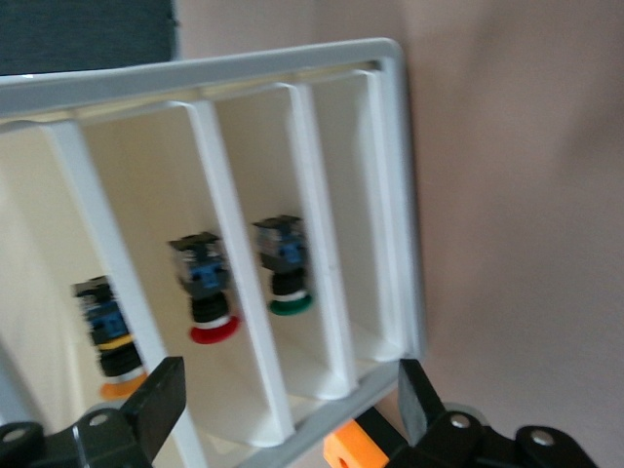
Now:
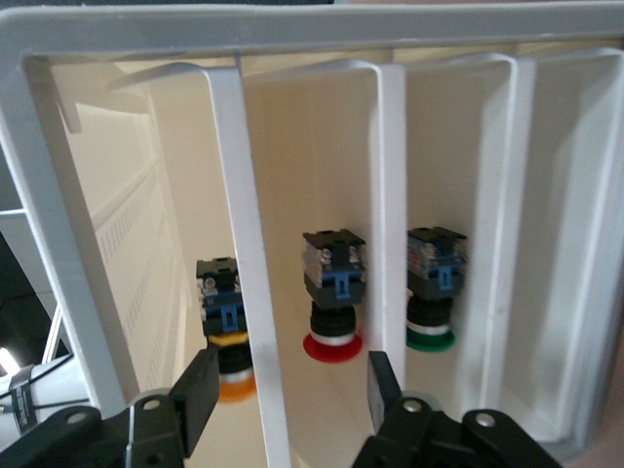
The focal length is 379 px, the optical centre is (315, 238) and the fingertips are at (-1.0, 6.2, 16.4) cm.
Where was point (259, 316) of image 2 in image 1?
[140, 317]
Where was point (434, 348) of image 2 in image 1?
[298, 310]
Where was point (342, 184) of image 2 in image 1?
[193, 195]
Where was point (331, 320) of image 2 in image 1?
[206, 307]
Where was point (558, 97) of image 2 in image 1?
[342, 103]
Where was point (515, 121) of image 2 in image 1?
[306, 128]
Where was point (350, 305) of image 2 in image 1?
[219, 291]
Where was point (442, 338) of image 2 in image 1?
[302, 301]
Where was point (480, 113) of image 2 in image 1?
[284, 124]
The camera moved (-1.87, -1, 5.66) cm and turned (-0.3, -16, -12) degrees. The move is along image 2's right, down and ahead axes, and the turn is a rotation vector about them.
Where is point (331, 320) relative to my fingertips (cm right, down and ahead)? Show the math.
Same point in image 1: (206, 307)
Lens distortion: small
Corrected for the turn = (206, 307) rotated by (0.3, 16, 12) degrees = (303, 290)
Parallax in y = 290 - 320 = -30 px
Pixels from centre = 290 - 238 = 52 px
Depth = (focal length · move down - pixels from centre · move ahead) / parallax = (379 · (-1) - 52 · 5.66) / (-30) = (-379 - 294.32) / (-30) = -673.32 / (-30) = 22.4 cm
Right of the camera = (x - centre x) · depth / focal length = (331 - 315) · 22.4 / 379 = 0.9 cm
Down from the camera = (y - centre y) · depth / focal length = (320 - 238) · 22.4 / 379 = 4.8 cm
From the fingertips = (right, down, depth) - fingertips = (0.9, 4.8, 22.4) - (-1.0, 6.2, 16.4) = (1.9, -1.4, 6.0) cm
If I closed now, would that point be between the fingertips? no
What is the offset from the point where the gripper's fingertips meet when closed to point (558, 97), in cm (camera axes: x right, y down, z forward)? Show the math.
Same point in image 1: (342, 103)
Lens distortion: small
Corrected for the turn = (342, 103) rotated by (0.3, 16, 12) degrees = (484, 112)
Parallax in x = 484 - 558 = -74 px
Pixels from centre = 484 - 315 = 169 px
Depth = (focal length · move right - pixels from centre · move ahead) / parallax = (379 · (-1.87) - 169 · 5.66) / (-74) = (-708.73 - 956.54) / (-74) = -1665.27 / (-74) = 22.5 cm
Right of the camera ≈ 14.6 cm
Down from the camera ≈ -8.5 cm
From the fingertips = (right, down, depth) - fingertips = (14.6, -8.5, 22.5) - (-1.0, 6.2, 16.4) = (15.6, -14.7, 6.1) cm
If I closed now, would that point be between the fingertips? no
